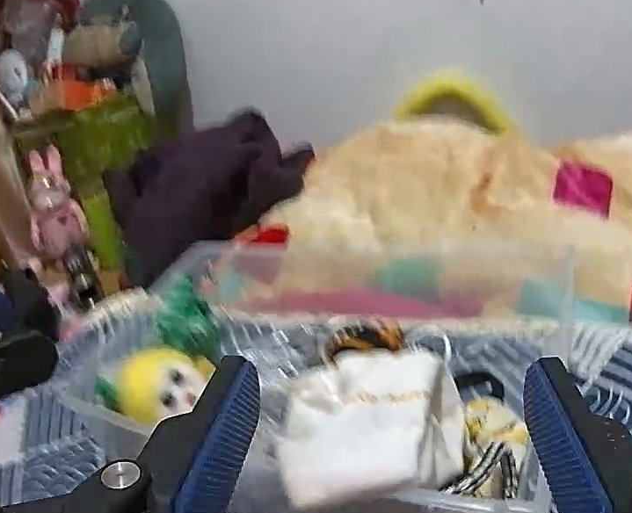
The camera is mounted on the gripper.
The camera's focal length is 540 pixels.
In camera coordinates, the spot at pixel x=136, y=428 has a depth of 0.245 metres.
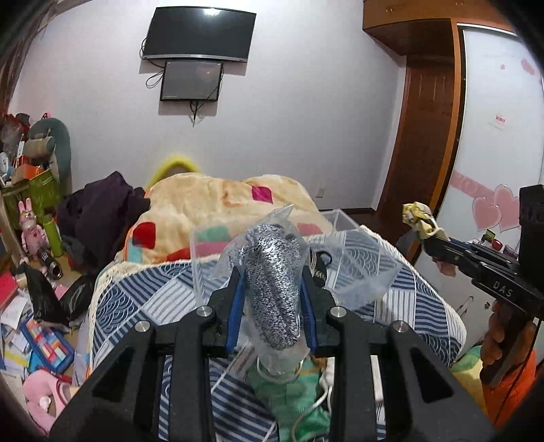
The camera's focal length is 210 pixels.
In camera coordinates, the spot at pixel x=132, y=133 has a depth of 1.130 metres.
